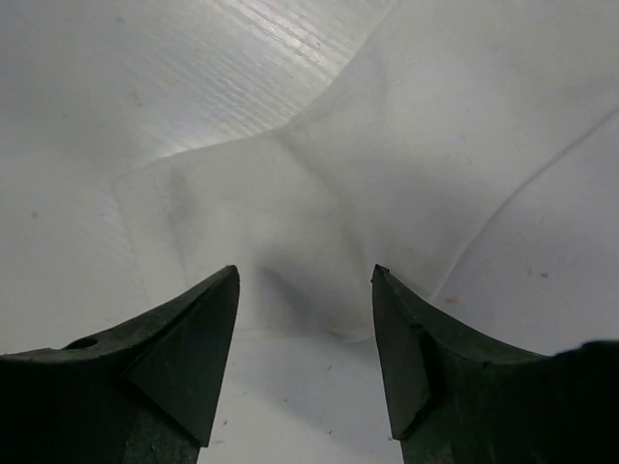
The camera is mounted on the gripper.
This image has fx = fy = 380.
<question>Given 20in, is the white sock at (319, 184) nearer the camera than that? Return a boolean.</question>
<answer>True</answer>
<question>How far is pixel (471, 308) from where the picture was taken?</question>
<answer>It's about 6.7in away.</answer>
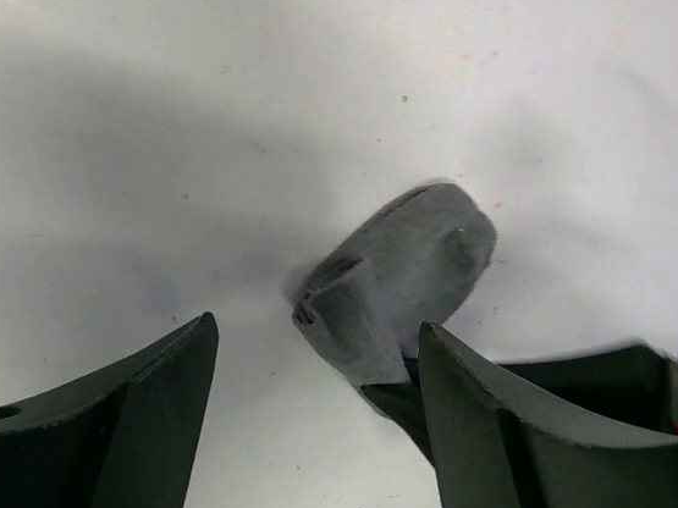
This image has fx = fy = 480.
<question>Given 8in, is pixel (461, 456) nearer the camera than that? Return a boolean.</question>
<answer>True</answer>
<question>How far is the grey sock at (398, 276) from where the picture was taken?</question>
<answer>It's about 9.9in away.</answer>
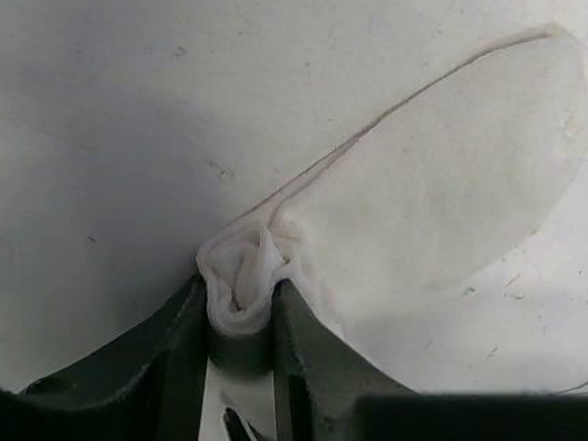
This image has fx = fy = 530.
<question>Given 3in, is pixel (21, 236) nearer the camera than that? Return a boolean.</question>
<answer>False</answer>
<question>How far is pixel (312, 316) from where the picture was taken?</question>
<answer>It's about 4.4in away.</answer>
